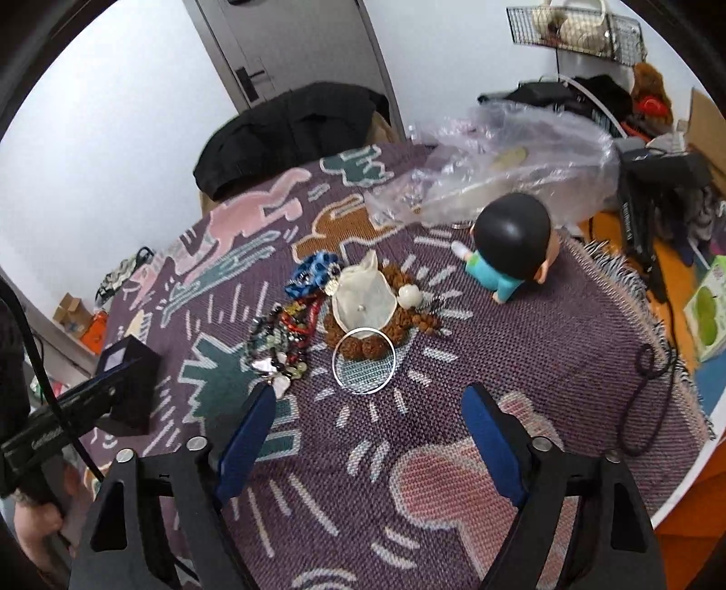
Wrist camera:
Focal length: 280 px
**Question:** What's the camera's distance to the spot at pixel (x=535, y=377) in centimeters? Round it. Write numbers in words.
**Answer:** seventeen centimetres

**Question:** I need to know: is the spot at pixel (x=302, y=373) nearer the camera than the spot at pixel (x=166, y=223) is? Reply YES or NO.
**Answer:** YES

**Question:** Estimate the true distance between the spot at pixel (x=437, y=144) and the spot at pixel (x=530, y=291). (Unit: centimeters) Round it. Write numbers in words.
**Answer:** twenty-one centimetres

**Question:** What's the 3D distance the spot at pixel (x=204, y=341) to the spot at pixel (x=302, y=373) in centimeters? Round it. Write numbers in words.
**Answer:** fifteen centimetres

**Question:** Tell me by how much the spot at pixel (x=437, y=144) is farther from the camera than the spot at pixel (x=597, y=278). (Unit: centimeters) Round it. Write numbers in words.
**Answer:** ten centimetres

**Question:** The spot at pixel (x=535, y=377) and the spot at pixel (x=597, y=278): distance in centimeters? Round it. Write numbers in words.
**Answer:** twelve centimetres

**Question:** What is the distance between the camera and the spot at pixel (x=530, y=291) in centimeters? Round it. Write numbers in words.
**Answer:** twenty-one centimetres

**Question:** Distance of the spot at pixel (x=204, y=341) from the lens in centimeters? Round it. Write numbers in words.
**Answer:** twenty-nine centimetres

